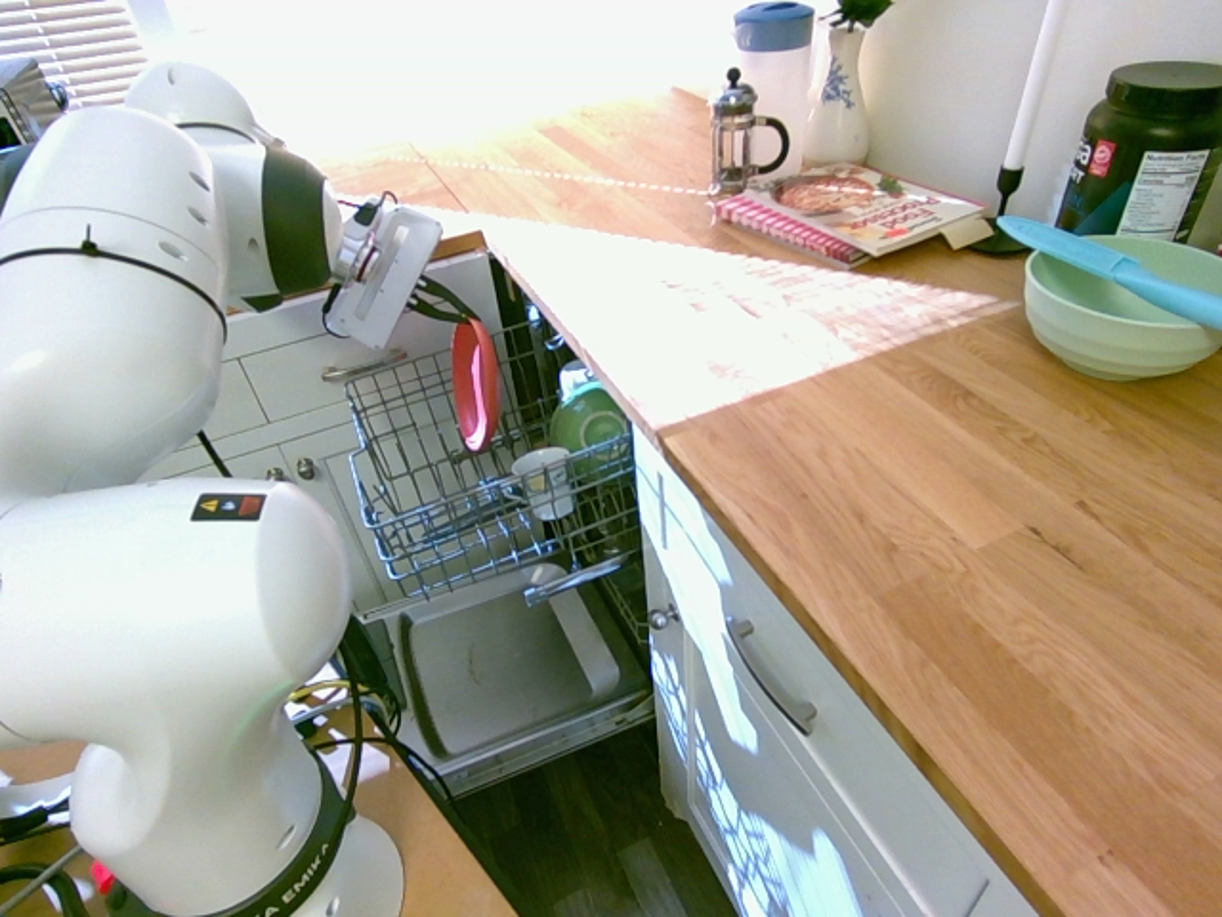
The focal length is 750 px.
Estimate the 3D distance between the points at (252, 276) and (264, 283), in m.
0.017
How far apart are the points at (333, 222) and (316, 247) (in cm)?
4.0
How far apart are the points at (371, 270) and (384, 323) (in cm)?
7.2
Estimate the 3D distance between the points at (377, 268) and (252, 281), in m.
0.184
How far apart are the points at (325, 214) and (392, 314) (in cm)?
14.9
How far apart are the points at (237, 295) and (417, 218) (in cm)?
26.8
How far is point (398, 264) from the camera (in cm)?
101.3
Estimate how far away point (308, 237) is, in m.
0.913
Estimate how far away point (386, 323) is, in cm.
102.3
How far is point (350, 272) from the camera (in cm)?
99.3
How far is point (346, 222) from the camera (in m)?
0.975
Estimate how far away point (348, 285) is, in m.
1.008
